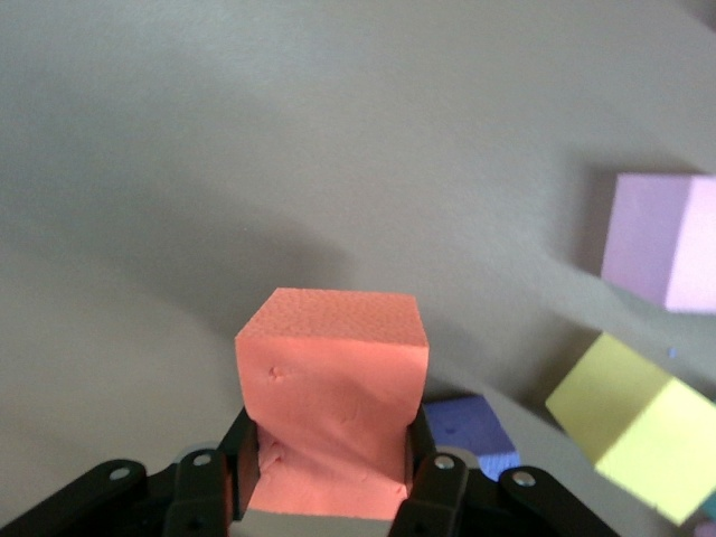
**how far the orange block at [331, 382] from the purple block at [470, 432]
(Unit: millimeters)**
It comes to 142 millimeters.

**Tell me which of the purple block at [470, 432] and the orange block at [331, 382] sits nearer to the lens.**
The orange block is in front.

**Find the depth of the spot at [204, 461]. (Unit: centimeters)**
About 11.4 centimeters from the camera.

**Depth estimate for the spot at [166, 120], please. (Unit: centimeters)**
That's 24.2 centimeters.

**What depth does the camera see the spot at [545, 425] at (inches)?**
I'd estimate 11.1 inches.

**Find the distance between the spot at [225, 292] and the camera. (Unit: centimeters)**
It's 26.4 centimeters away.

